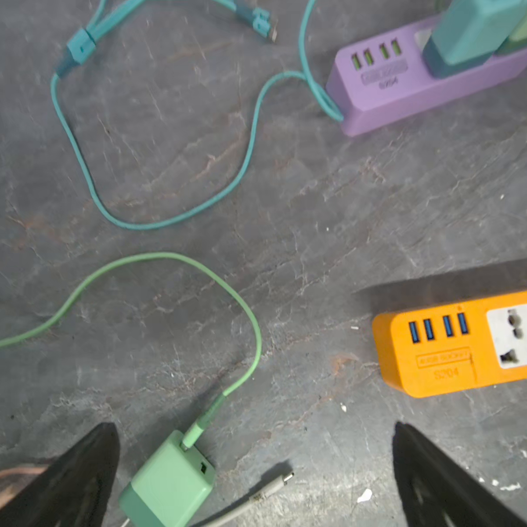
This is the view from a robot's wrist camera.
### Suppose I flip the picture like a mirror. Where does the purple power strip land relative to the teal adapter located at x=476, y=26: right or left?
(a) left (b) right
b

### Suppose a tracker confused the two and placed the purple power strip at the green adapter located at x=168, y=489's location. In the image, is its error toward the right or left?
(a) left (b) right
a

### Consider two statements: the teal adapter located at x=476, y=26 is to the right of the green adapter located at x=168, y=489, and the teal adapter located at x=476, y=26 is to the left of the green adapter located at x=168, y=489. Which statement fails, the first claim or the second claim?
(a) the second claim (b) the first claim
a

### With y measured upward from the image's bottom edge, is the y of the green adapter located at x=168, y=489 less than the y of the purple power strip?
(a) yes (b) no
a

